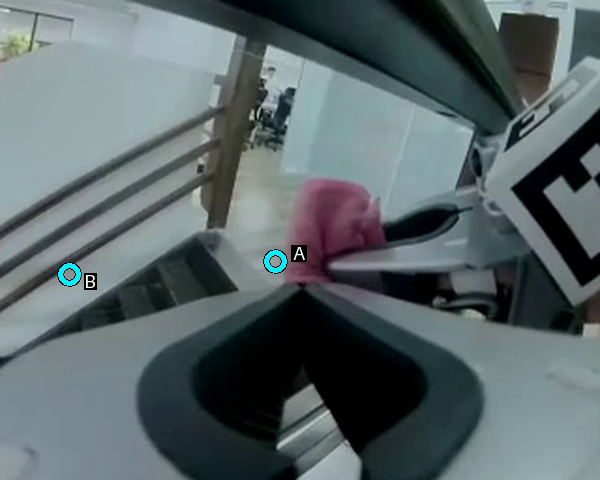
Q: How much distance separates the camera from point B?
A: around 1.27 m
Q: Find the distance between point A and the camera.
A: around 1.55 m
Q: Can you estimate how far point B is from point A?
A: around 1.07 m
